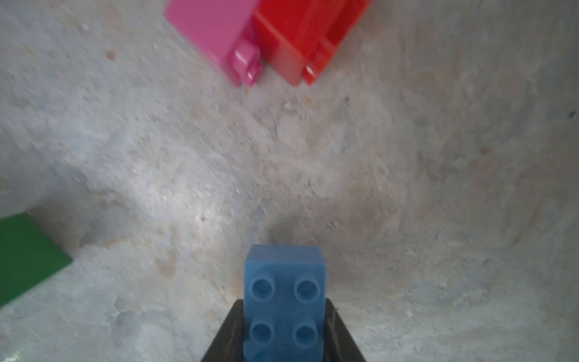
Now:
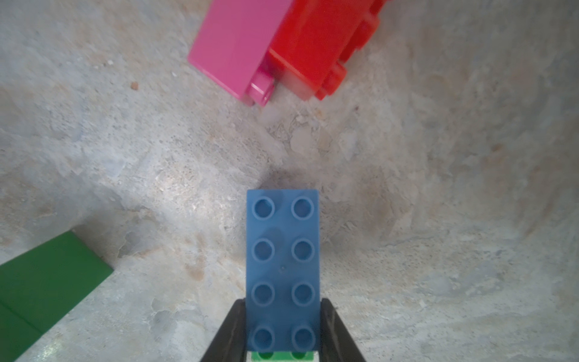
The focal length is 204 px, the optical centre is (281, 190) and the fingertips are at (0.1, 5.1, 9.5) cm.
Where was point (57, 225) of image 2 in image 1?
[10, 205]
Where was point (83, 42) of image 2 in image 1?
[57, 3]
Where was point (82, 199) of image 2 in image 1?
[41, 177]
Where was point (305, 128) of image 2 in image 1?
[293, 116]
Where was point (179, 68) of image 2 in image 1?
[161, 41]
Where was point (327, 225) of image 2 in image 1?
[313, 222]
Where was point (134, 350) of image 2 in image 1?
[90, 357]
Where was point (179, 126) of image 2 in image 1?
[158, 104]
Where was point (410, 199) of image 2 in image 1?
[399, 199]
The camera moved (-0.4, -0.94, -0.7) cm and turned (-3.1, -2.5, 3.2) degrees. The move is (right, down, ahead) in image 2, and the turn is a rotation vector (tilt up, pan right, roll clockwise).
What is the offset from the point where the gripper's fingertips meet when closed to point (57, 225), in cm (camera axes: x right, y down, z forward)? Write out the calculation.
Same point in image 1: (10, 205)
Lens distortion: small
Corrected for the turn = (10, 205) rotated by (3.1, 2.5, -3.2) degrees = (35, 207)
Parallax in x = 35 − 57 = -22 px
Pixels from centre = 35 − 281 = -246 px
Depth = (focal length × move right − pixels from centre × move ahead) / parallax = (204 × (-0.4) − (-246) × (-0.7)) / (-22) = (-81.6 − 172.2) / (-22) = -253.8 / (-22) = 11.5 cm
Right of the camera ≈ -12.7 cm
Down from the camera ≈ 1.8 cm
Offset = (right, down, depth) − fingertips = (-12.7, 1.8, 11.5) − (0.1, 5.1, 9.5) = (-12.8, -3.3, 2.0) cm
Between the fingers? no
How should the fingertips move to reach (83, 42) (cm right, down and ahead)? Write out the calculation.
Same point in image 1: (57, 3)
Lens distortion: small
Corrected for the turn = (57, 3) rotated by (3.1, 2.5, -3.2) degrees = (55, 4)
Parallax in y = 4 − 42 = -38 px
Pixels from centre = 4 − 190 = -186 px
Depth = (focal length × move down − pixels from centre × move ahead) / parallax = (204 × (-0.94) − (-186) × (-0.7)) / (-38) = (-191.76 − 130.2) / (-38) = -321.96 / (-38) = 8.5 cm
Right of the camera ≈ -8.2 cm
Down from the camera ≈ -5.7 cm
Offset = (right, down, depth) − fingertips = (-8.2, -5.7, 8.5) − (0.1, 5.1, 9.5) = (-8.3, -10.8, -1.0) cm
Between the fingers? no
